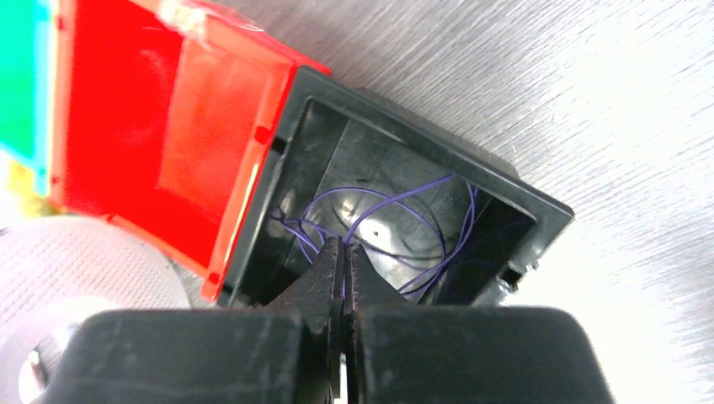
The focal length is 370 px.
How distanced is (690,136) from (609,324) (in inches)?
4.58

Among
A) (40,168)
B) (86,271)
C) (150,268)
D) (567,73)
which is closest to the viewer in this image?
(567,73)

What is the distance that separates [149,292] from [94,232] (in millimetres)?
65

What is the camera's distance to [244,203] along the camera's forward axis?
17.5 centimetres

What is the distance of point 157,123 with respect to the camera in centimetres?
25.4

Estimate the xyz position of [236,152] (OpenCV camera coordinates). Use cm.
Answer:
(-8.2, -3.8, 25.7)

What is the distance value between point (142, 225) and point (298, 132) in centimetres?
16.6

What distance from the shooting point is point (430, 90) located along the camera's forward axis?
0.206 metres

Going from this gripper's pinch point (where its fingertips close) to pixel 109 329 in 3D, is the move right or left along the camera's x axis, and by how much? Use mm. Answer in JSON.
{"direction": "left", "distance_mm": 19}

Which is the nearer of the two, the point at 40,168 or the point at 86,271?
the point at 40,168

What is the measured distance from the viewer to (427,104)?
0.210 m

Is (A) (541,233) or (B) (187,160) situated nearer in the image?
(A) (541,233)

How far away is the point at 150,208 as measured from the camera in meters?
0.271

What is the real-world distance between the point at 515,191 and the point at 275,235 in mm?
133

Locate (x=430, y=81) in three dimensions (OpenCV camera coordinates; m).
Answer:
(0.044, -0.071, 0.205)

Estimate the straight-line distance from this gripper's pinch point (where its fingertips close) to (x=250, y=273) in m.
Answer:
0.078

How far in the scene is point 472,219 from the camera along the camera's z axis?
22.0cm

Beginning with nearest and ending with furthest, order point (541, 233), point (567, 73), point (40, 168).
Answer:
point (541, 233) → point (567, 73) → point (40, 168)

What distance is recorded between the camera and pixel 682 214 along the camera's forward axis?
19.0 centimetres

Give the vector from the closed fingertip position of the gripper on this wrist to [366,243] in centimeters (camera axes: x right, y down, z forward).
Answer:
(1.3, 0.8, 10.2)

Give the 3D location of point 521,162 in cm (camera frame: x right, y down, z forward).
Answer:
(9.6, -2.5, 20.5)

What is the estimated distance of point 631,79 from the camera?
17.7cm

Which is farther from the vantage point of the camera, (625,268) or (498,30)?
(625,268)

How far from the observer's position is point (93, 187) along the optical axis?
0.758 feet

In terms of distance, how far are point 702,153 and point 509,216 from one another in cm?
10.6

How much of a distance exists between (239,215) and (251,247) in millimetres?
18

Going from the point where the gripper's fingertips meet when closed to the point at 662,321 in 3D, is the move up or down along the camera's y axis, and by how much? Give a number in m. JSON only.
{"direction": "down", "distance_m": 0.050}
